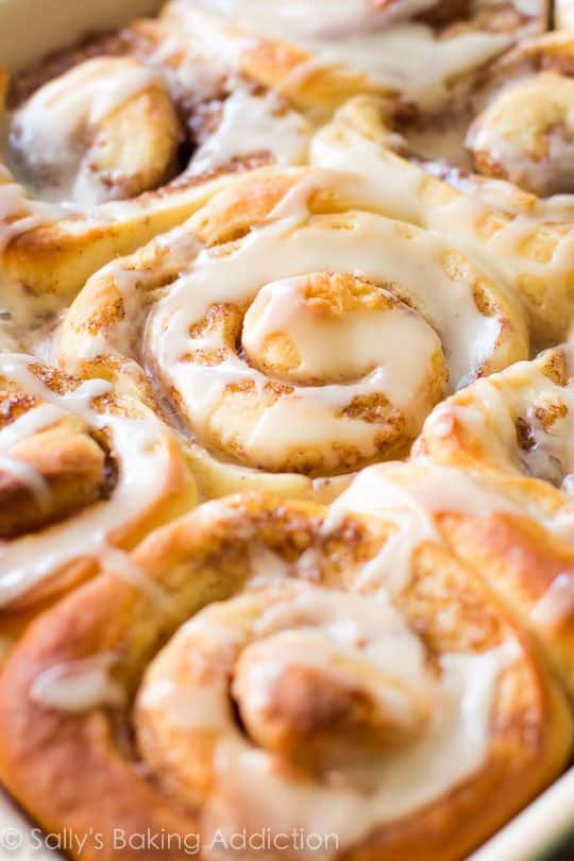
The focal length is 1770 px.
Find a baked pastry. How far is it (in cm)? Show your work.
Pixel: (288, 330)
Edge pixels: (58, 339), (524, 326)
Size in the image = sqrt((524 - 58)^2 + (339 - 326)^2) = 466 px
Actual size: about 9.0 cm
Depth = focal length * actual size / size in the image = 1770 * 9.0 / 466 = 34.2 cm
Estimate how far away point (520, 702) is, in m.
0.28
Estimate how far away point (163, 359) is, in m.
0.34
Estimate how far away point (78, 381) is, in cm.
33.5
